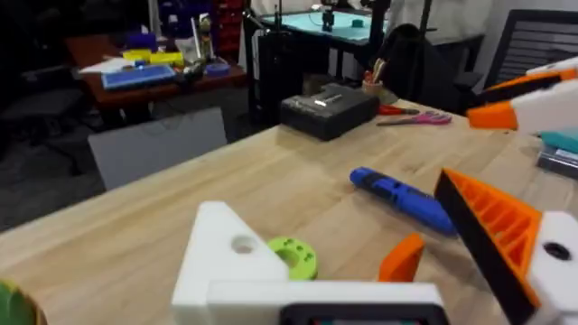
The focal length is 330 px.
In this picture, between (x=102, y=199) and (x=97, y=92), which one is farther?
(x=97, y=92)

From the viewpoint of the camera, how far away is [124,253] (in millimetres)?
480

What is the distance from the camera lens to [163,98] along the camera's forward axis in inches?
56.44

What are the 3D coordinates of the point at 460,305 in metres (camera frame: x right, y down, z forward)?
(0.214, 0.172, 0.405)

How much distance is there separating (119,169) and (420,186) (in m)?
1.34

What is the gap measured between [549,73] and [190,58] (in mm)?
1678

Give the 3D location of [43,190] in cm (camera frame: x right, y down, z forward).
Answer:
(-155.5, 15.5, 210.6)

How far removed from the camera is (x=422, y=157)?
0.72 m

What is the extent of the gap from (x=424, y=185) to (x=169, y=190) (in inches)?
18.97

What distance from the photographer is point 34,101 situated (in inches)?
88.69

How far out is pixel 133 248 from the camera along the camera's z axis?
0.49 m

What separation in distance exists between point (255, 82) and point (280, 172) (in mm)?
2393

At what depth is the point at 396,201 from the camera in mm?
546

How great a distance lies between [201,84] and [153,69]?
0.25 m

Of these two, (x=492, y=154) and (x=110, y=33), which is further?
(x=110, y=33)

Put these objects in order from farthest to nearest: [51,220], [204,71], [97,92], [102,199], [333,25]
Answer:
[333,25] > [204,71] > [97,92] > [102,199] > [51,220]

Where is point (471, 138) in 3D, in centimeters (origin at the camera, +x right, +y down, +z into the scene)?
(44.6, -6.6, 79.1)

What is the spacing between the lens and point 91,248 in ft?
1.60

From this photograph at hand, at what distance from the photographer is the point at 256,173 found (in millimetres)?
664

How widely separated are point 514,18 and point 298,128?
134.5 centimetres

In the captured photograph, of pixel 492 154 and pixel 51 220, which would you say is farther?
pixel 492 154

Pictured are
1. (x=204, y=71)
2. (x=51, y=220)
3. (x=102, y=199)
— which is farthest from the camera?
(x=204, y=71)

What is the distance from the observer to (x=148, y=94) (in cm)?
139.4
